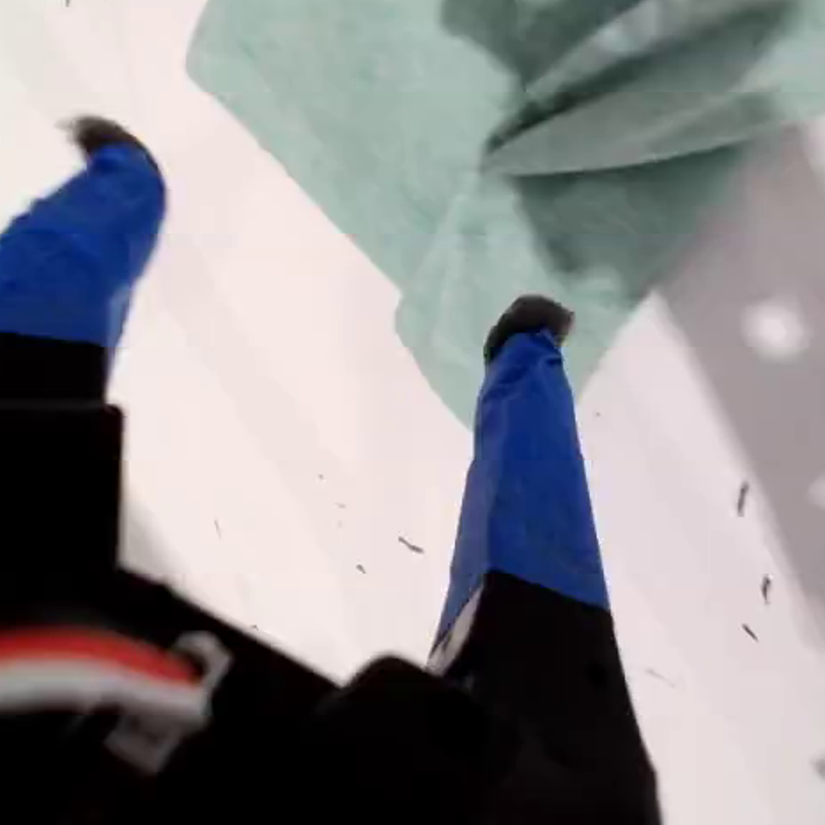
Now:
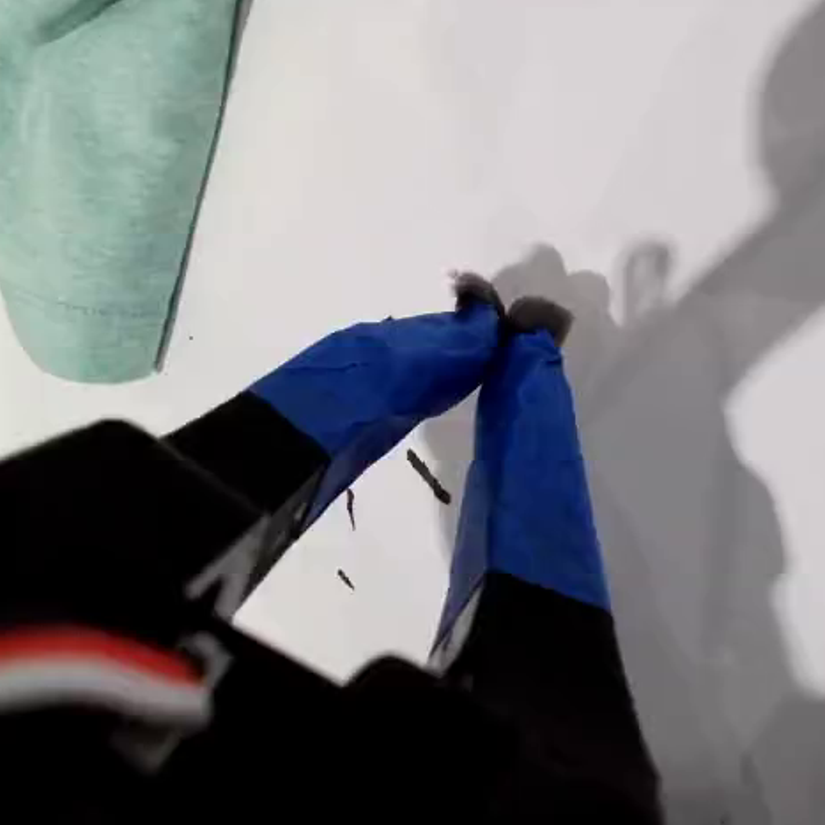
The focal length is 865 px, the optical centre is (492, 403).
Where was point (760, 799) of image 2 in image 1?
out of view
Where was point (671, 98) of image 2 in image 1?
out of view
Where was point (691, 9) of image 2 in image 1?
out of view
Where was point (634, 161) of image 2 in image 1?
out of view
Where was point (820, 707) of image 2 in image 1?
out of view
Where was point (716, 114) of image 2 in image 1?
out of view
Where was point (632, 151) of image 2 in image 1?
out of view
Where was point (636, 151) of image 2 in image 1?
out of view
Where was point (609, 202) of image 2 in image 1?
out of view
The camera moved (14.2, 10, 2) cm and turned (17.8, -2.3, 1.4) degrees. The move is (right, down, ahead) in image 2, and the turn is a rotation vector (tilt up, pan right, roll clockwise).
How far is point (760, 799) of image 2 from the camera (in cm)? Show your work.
In image 1: out of view, so can't triangulate
Depth by eye ≈ 17.6 cm
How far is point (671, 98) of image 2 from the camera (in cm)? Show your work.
In image 1: out of view, so can't triangulate
Depth by eye ≈ 15.7 cm
